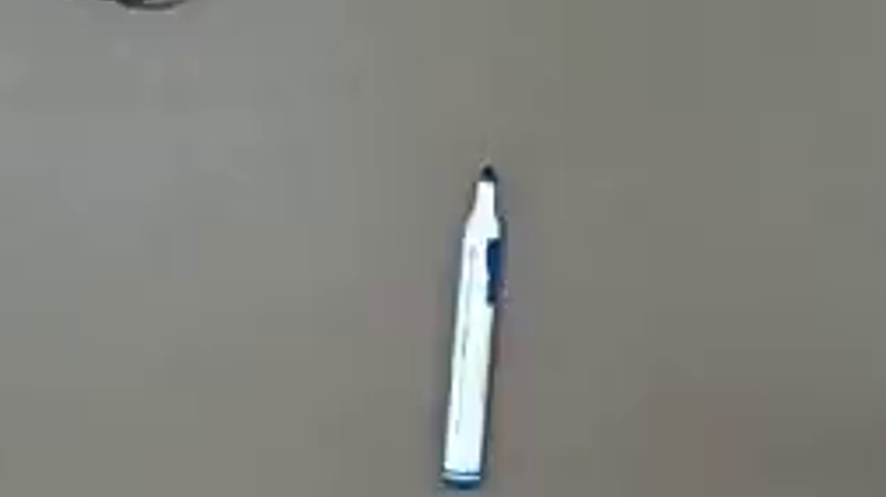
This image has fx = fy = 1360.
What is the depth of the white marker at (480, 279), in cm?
57.7
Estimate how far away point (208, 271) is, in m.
0.59
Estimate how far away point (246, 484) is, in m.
0.59
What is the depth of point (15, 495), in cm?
59.8
